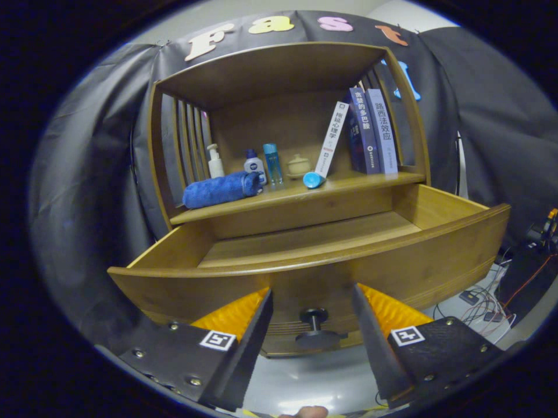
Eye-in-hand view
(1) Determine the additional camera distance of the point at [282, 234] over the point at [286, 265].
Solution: 0.320 m.
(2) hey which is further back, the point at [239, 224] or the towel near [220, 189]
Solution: The point at [239, 224].
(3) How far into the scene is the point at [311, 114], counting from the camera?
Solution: 0.585 m.
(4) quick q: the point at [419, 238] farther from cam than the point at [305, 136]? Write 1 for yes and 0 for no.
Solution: 0
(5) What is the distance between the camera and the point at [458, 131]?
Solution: 0.580 m.
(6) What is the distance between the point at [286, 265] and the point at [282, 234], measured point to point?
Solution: 0.321 m.
